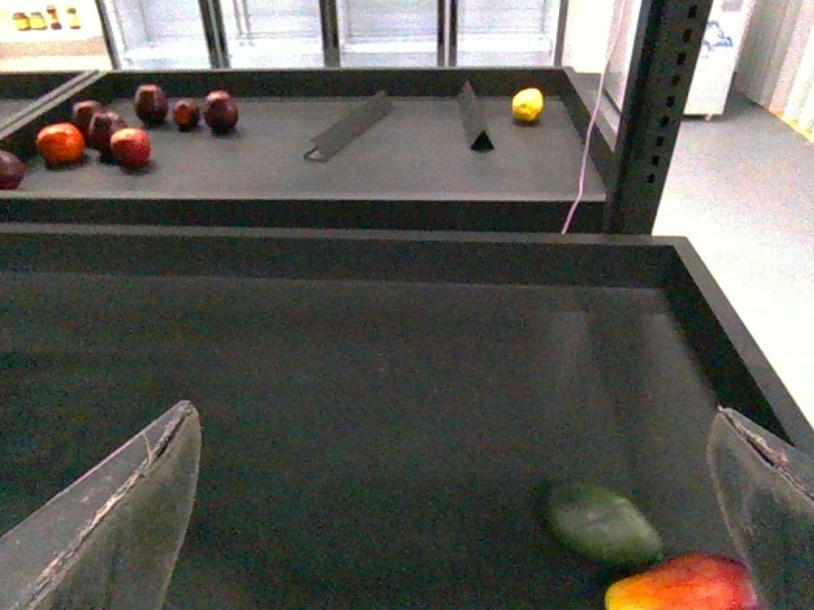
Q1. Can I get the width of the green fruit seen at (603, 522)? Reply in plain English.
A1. My estimate is 5.6 centimeters.

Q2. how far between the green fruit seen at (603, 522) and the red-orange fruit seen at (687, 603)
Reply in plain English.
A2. Close to 7.9 centimeters.

